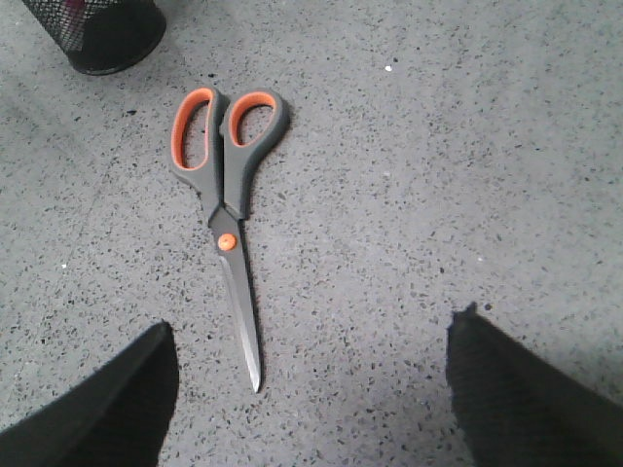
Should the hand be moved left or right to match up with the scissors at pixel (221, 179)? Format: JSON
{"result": "left"}
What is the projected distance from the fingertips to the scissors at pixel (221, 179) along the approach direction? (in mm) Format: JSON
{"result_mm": 178}
